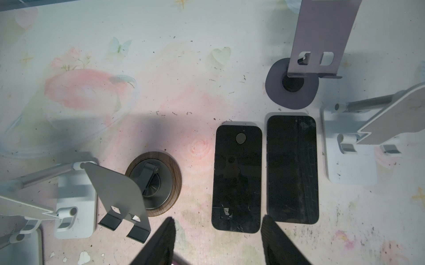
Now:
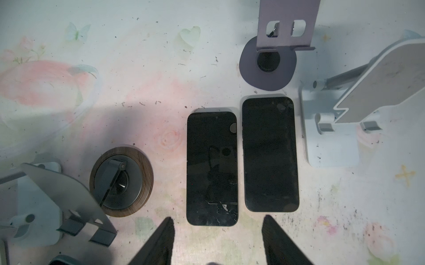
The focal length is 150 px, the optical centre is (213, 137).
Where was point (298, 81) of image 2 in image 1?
[320, 102]
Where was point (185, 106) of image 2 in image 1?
[214, 119]
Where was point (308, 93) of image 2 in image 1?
[329, 114]
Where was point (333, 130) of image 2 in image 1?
[354, 150]
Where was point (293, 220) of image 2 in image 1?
[312, 233]
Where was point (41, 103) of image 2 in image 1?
[83, 106]
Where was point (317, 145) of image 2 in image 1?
[337, 162]
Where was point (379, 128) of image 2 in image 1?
[398, 151]
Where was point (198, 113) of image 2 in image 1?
[226, 125]
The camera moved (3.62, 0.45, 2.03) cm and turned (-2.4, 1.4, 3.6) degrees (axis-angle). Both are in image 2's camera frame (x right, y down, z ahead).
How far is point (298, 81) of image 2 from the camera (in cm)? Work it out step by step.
In image 1: (320, 102)
Lens distortion: small
With the camera's turn undone = (320, 102) rotated by (2.4, -1.4, -3.6) degrees = (313, 89)
Parallax in x = 313 - 298 = 15 px
Pixels from centre = 313 - 213 = 100 px
Depth = (focal length * move right - pixels from centre * move ahead) / parallax = (150 * 3.62 - 100 * 2.03) / 15 = (543 - 203) / 15 = 340 / 15 = 22.7 cm
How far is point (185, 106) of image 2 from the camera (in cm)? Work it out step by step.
In image 1: (214, 119)
Lens distortion: small
With the camera's turn undone = (214, 119) rotated by (2.4, -1.4, -3.6) degrees = (209, 113)
Parallax in x = 209 - 185 = 24 px
Pixels from centre = 209 - 213 = -4 px
Depth = (focal length * move right - pixels from centre * move ahead) / parallax = (150 * 3.62 - (-4) * 2.03) / 24 = (543 - (-8.12)) / 24 = 551.12 / 24 = 23.0 cm
